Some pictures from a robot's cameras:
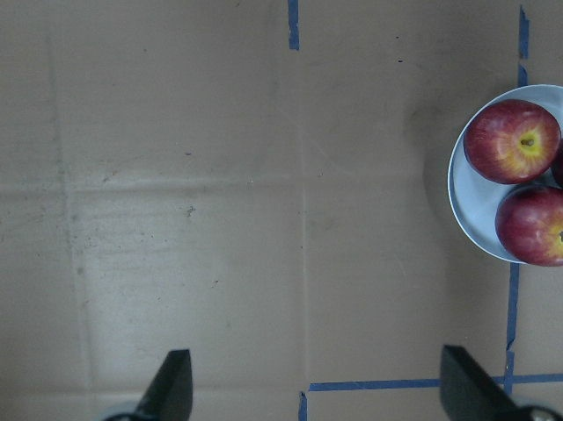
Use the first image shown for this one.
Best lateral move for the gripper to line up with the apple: right.
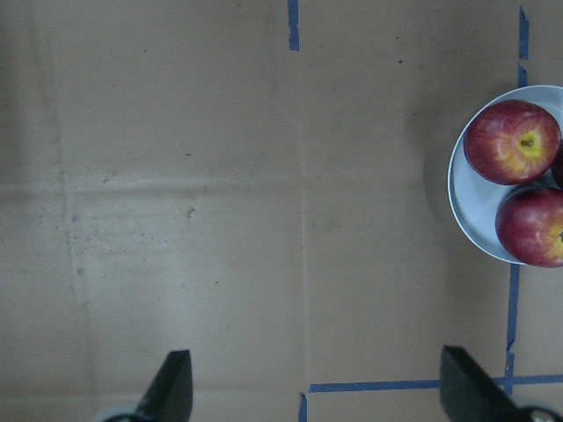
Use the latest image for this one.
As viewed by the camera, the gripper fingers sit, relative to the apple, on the left.
